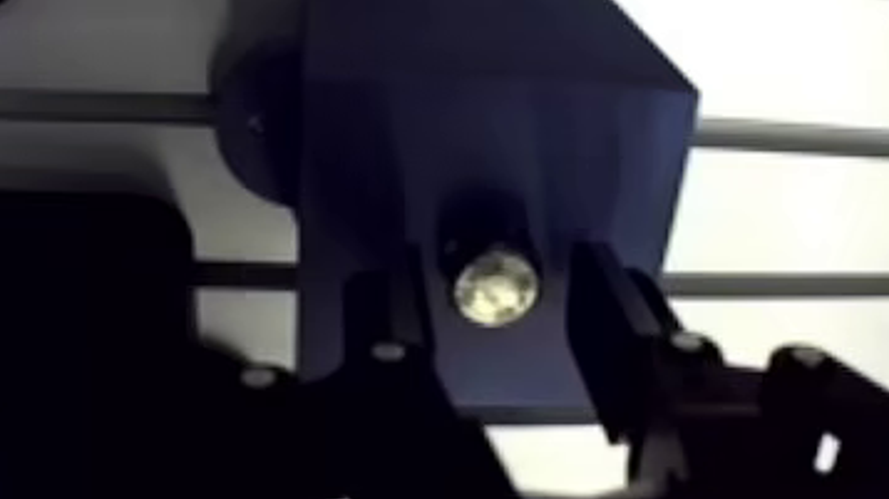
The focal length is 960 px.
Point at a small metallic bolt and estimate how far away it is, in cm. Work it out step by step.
Position in the image: (495, 286)
Edge pixels: (467, 317), (527, 258)
Apparent size = √((527 − 467)² + (317 − 258)²) = 84 px
Actual size ≈ 1.6 cm
Depth = focal length × actual size ÷ apparent size = 960 × 1.6 ÷ 84 = 18.3 cm
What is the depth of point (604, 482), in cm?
30.9
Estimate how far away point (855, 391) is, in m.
0.120
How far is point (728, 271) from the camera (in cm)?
26.8
